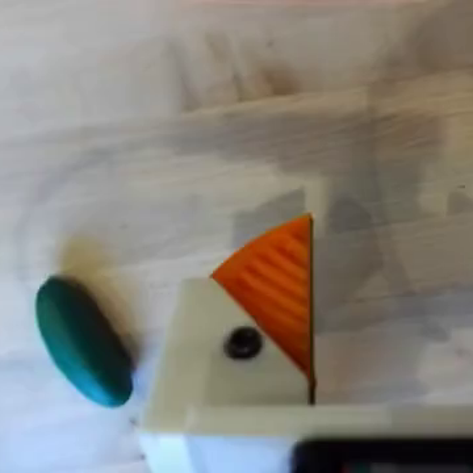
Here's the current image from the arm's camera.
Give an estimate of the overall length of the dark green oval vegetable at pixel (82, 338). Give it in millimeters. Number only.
89
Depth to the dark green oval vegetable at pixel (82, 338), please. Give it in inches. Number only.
11
